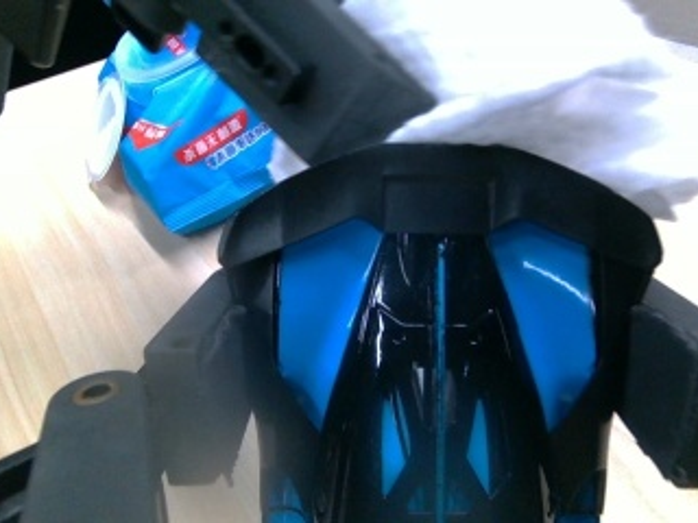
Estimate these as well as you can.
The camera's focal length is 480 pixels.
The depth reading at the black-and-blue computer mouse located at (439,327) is 7.4 cm.
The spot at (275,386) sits 7.7 cm from the camera.
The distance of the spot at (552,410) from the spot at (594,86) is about 5.5 cm.
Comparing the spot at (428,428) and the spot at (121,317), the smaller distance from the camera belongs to the spot at (428,428).
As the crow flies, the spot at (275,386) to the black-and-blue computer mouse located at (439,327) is 2.8 cm.
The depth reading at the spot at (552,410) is 7.4 cm.
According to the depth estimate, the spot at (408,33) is 7.8 cm from the camera.
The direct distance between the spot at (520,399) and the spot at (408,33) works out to 6.3 cm.
